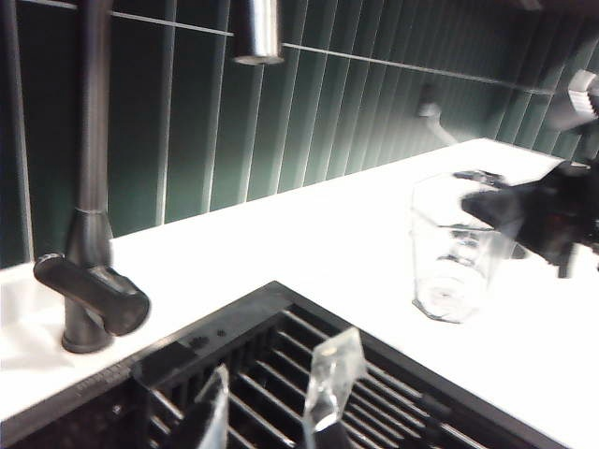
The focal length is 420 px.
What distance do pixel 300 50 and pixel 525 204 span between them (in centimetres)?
43.9

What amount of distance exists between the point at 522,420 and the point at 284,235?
43.2 cm

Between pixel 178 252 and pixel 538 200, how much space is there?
431 mm

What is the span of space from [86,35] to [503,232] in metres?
0.33

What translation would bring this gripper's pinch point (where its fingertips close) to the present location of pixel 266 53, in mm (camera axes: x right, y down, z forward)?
(-9, -116, 98)

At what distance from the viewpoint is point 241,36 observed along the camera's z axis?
0.628 feet

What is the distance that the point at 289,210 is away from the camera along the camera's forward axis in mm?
763

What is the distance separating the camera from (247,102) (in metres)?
0.59

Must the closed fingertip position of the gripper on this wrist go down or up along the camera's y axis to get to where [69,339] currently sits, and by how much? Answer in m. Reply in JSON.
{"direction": "down", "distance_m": 0.069}

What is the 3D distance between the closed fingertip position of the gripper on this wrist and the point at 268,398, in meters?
0.42

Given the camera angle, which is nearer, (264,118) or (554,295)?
(264,118)

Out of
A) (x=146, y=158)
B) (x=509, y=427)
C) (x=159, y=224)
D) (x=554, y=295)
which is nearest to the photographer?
(x=509, y=427)

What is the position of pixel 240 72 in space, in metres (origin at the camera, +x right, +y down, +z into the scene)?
(-0.089, -0.201, 0.558)

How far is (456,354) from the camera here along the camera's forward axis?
1.707 ft

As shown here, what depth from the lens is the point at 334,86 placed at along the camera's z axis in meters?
0.76

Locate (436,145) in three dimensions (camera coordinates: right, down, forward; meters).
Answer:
(0.420, -0.262, 1.388)

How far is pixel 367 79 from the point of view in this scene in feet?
2.78

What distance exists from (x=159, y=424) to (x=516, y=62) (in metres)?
1.94

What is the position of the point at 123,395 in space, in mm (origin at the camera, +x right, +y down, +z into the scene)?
(-166, 153, 384)

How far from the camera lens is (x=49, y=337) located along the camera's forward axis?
411 mm

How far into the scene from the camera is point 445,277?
32.4cm

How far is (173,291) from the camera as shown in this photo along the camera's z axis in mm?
521

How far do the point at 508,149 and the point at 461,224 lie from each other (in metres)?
1.76

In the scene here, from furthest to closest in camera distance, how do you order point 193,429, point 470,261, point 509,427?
point 509,427, point 470,261, point 193,429

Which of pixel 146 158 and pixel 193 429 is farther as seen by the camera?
pixel 146 158

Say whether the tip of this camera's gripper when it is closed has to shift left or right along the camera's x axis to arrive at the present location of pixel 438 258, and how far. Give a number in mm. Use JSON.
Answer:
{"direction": "right", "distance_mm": 107}

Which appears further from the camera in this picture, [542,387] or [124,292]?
[542,387]
